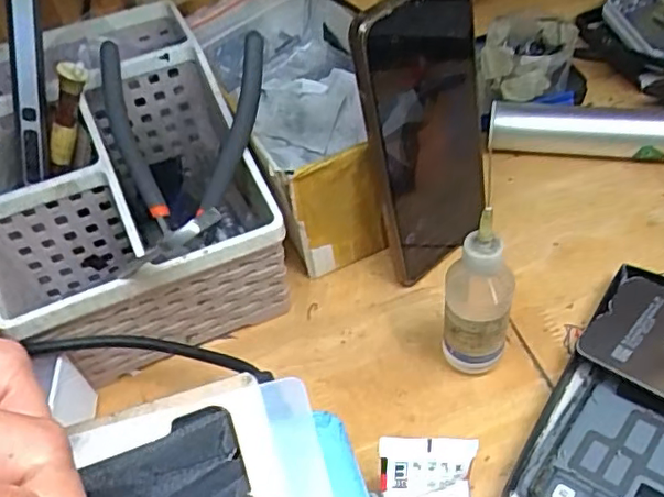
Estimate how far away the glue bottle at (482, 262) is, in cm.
33.3
